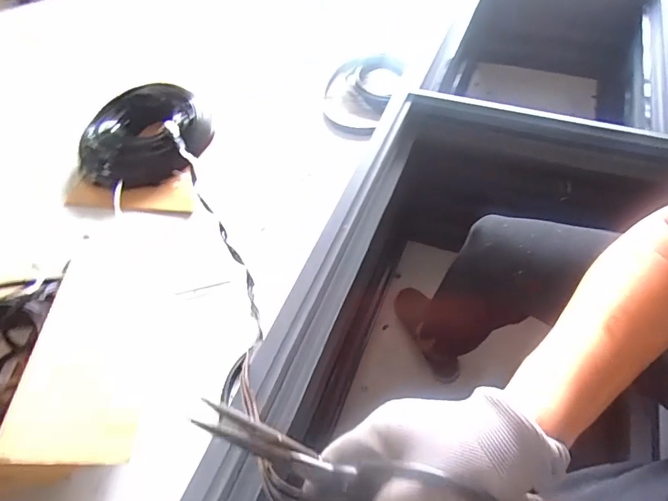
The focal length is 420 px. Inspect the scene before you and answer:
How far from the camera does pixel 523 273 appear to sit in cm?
57.8

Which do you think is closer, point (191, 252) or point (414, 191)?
point (414, 191)

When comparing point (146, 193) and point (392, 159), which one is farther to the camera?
point (146, 193)

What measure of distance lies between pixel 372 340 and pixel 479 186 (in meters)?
0.486

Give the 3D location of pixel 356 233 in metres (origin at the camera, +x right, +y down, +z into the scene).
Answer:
(0.041, -0.030, 0.697)

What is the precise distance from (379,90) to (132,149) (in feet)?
3.230

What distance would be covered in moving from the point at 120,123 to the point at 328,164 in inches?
31.10

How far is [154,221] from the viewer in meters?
1.520

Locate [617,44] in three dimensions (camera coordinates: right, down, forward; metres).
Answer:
(1.102, -0.802, 1.457)

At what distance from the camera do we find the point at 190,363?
3.981ft

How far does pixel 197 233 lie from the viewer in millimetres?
1411

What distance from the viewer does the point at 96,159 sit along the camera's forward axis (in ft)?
5.035

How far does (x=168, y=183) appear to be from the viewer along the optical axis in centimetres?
154.7

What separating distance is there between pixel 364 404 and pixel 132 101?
135.1 centimetres

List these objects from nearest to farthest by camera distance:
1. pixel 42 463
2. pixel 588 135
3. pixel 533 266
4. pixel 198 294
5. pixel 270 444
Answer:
1. pixel 270 444
2. pixel 533 266
3. pixel 588 135
4. pixel 42 463
5. pixel 198 294

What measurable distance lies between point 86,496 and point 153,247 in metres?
0.716

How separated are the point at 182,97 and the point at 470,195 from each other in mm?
1209

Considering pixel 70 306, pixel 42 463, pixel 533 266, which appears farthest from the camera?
pixel 70 306

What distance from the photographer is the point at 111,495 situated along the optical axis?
3.504 ft

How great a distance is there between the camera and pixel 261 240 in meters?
1.409

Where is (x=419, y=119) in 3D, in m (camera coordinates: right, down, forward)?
(0.173, -0.265, 0.812)

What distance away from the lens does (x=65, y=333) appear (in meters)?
1.125

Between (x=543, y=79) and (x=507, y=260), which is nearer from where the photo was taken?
(x=507, y=260)
